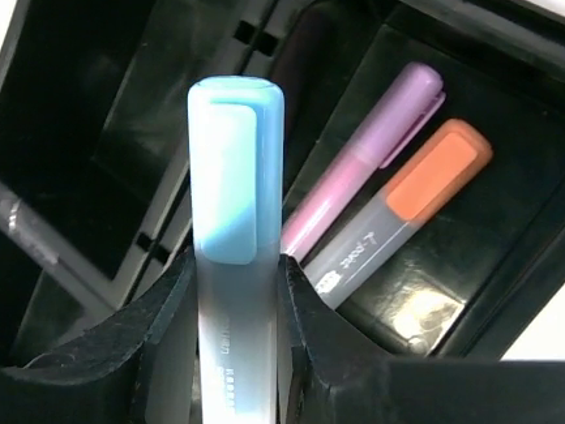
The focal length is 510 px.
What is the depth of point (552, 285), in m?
0.140
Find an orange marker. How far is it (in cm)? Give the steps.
Position in the image: (457, 151)
Edge pixels: (378, 193), (415, 230)
Size in pixels = √((415 - 378)² + (230 - 193)²) = 52 px
Real size ≈ 2.1 cm
Distance from the camera = focal length × real size / size in pixels = 510 × 2.1 / 52 = 20.6 cm
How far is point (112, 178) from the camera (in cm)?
30.0
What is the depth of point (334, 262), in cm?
22.6
